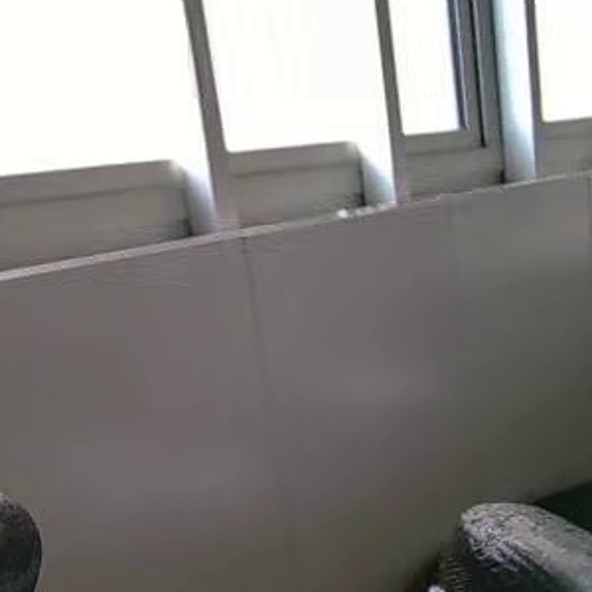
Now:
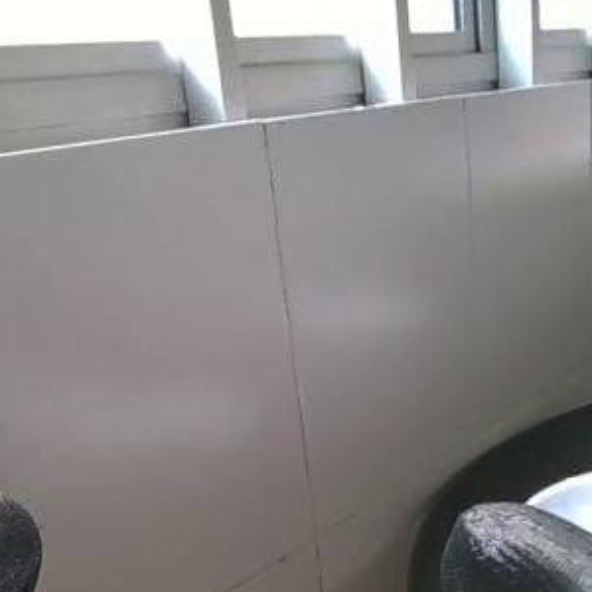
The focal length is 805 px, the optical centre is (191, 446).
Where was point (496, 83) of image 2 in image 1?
[502, 175]
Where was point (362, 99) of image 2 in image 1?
[360, 198]
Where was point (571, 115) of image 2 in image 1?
[568, 206]
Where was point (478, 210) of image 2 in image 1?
[467, 299]
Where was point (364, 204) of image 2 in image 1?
[345, 300]
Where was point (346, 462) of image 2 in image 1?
[331, 534]
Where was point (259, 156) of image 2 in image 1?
[240, 262]
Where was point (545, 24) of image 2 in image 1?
[550, 117]
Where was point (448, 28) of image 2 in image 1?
[451, 126]
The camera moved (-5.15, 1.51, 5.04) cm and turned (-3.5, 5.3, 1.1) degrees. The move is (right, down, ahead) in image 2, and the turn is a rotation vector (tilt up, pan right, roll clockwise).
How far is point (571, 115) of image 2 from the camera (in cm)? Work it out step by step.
In image 1: (568, 206)
Lens distortion: small
Without the rotation = (568, 206) rotated by (3.5, -5.3, -1.1) degrees = (482, 155)
Shift in x = 482 - 571 = -89 px
Pixels from centre = 482 - 191 = 291 px
Depth = (focal length * move right - pixels from centre * move ahead) / shift = (805 * (-5.15) - 291 * 5.04) / (-89) = (-4145.75 - 1466.64) / (-89) = -5612.39 / (-89) = 63.1 cm
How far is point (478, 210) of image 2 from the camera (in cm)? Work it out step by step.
In image 1: (467, 299)
Lens distortion: small
Without the rotation = (467, 299) rotated by (3.5, -5.3, -1.1) degrees = (386, 248)
Shift in x = 386 - 478 = -92 px
Pixels from centre = 386 - 191 = 195 px
Depth = (focal length * move right - pixels from centre * move ahead) / shift = (805 * (-5.15) - 195 * 5.04) / (-92) = (-4145.75 - 982.8) / (-92) = -5128.55 / (-92) = 55.7 cm
